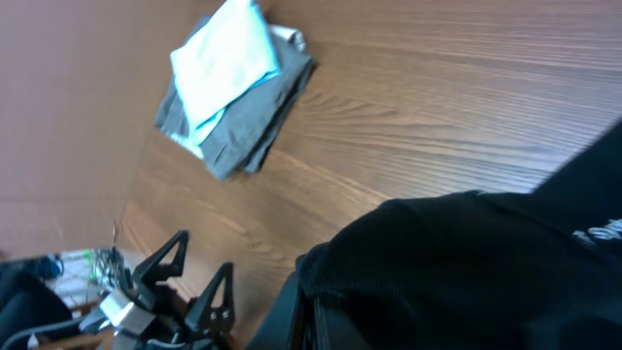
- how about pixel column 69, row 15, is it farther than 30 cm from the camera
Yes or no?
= yes
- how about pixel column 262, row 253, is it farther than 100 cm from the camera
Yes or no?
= no
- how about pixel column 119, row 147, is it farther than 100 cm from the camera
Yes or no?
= no
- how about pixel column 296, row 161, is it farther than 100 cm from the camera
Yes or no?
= no
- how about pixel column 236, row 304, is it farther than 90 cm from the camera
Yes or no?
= no
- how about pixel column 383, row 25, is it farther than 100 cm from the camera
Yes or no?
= no
